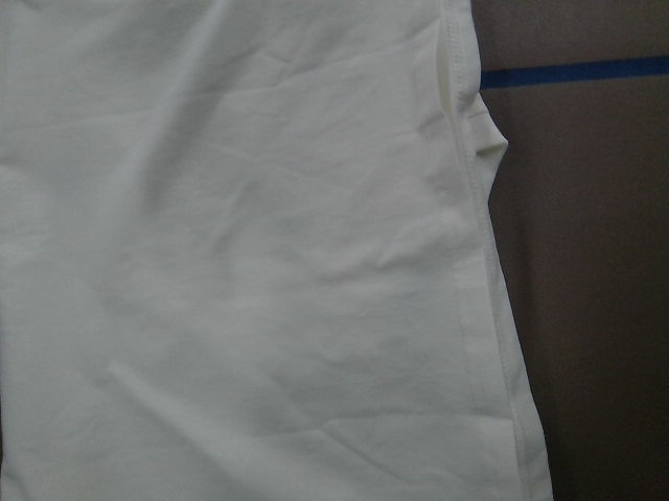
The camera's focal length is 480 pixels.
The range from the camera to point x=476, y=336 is 272 mm.
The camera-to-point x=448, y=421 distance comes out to 277 mm.
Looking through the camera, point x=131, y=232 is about 306 mm away.
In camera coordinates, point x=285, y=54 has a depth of 286 mm.
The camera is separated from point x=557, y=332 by 268 mm.
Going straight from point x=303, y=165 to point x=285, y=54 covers 67 mm.
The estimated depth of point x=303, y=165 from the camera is 285 mm.
